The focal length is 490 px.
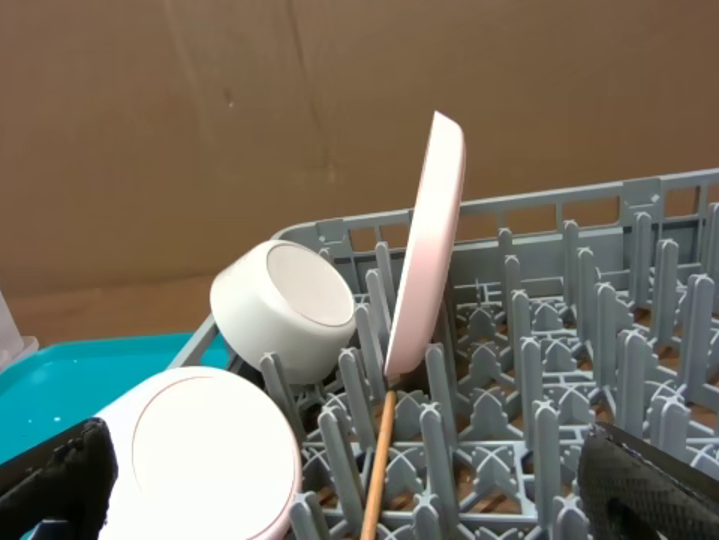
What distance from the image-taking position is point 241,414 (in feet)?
0.823

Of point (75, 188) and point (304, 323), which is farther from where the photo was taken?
point (75, 188)

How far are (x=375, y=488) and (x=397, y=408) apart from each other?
0.211ft

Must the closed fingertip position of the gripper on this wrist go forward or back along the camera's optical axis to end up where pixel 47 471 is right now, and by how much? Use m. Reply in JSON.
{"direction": "back", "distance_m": 0.022}

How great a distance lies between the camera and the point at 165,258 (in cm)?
71.1

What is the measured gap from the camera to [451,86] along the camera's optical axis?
53.5cm

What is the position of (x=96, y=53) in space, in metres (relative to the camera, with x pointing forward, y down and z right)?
(0.587, -0.268, -0.326)

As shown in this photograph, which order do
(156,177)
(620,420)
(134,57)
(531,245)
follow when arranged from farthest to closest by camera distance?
(156,177)
(134,57)
(531,245)
(620,420)

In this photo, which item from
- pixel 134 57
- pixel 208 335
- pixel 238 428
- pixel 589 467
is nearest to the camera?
pixel 589 467

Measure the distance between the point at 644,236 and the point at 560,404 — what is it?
0.201 metres

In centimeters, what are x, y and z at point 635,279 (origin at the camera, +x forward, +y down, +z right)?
(43.0, 0.8, 24.1)

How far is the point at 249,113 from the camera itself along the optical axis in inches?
23.10

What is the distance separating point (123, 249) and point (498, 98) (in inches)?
22.09

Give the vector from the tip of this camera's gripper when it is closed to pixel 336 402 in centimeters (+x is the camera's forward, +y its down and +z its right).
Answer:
(26.3, 6.3, -1.4)

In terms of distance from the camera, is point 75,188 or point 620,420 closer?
point 620,420

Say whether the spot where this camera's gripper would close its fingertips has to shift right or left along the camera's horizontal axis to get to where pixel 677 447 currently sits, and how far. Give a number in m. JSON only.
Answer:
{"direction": "right", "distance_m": 0.148}

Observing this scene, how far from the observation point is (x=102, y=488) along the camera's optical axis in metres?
0.090

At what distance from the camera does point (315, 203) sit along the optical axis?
24.65 inches

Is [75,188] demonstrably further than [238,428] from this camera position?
Yes

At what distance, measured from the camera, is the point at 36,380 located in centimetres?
51.4

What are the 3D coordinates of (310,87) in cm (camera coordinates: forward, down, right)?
(56.1, -21.1, -5.7)

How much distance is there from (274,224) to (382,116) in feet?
0.665

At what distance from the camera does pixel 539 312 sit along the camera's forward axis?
1.330 feet

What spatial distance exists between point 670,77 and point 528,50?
0.143 meters

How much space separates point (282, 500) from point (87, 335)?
48.6cm

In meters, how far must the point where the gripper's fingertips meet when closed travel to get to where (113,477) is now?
0.046

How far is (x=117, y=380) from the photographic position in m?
0.483
